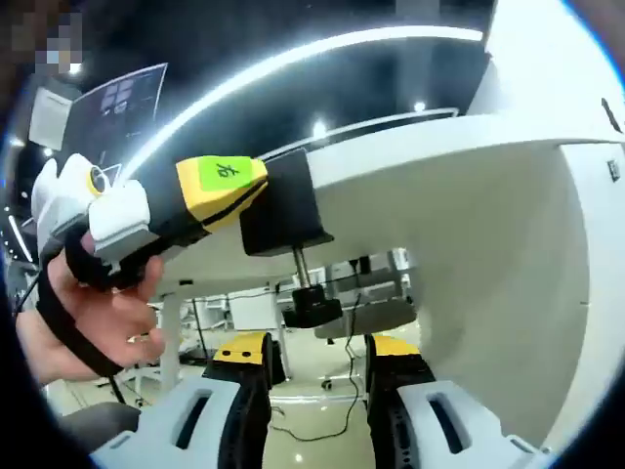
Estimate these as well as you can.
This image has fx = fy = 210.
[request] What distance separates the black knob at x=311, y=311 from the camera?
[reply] 11.8cm
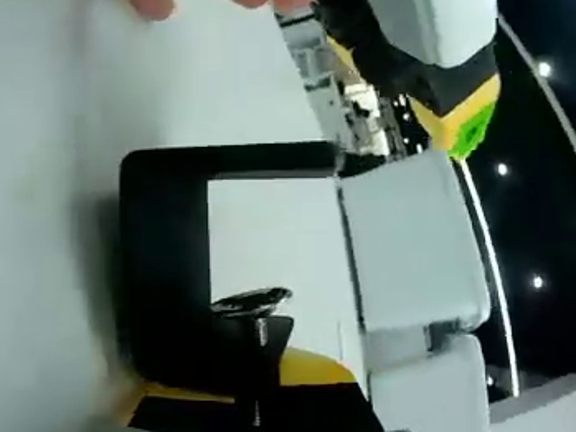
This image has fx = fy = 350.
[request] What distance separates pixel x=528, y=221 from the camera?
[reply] 344.2cm
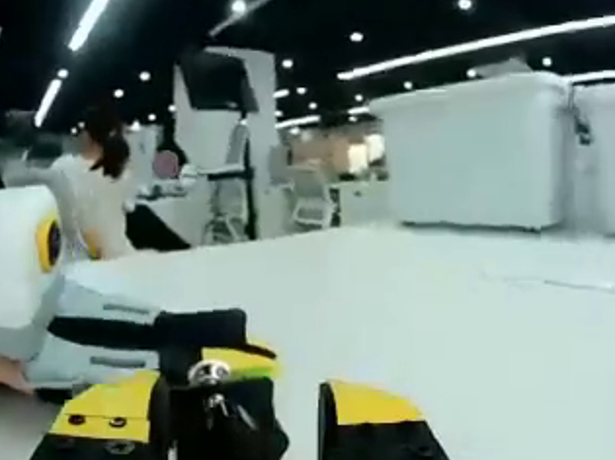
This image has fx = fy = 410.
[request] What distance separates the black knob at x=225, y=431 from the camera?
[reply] 11.1cm
